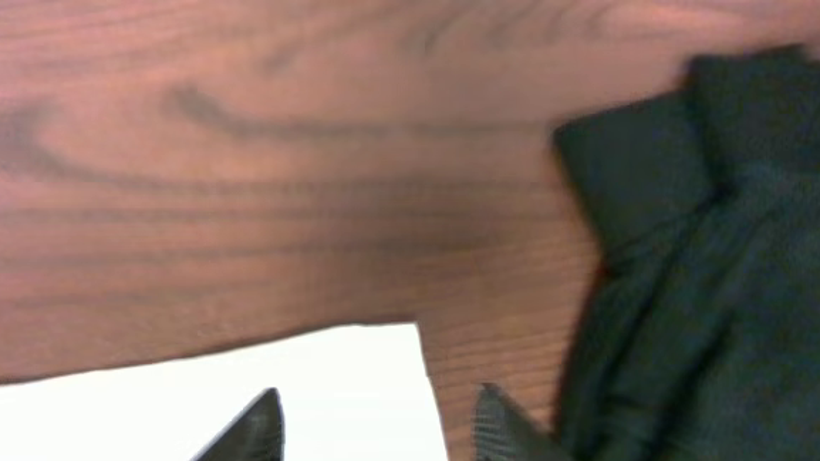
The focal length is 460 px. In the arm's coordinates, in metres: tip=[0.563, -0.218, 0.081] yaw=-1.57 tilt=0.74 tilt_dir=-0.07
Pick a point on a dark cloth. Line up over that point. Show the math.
Dark cloth: at (694, 244)
Going straight down, the gripper lands at: (360, 414)
Offset right in the picture ≈ 0.142 m
Offset up in the picture ≈ 0.070 m
Picture right, in the arm's axes = (cos(yaw), sin(yaw)) = (cos(-1.57), sin(-1.57)) = (0.001, -1.000)
Picture up, in the arm's axes = (-sin(yaw), cos(yaw)) = (1.000, 0.001)
Move = offset right × picture right + offset up × picture up = 0.142 × (0.001, -1.000) + 0.070 × (1.000, 0.001) = (0.070, -0.142) m
New position = tip + move = (0.563, -0.218) + (0.070, -0.142) = (0.633, -0.360) m
Length of the move = √(0.070² + (-0.142)²) = 0.158 m
Lined up before the move (within 0.02 m)? 0.158 ≥ 0.02, so no
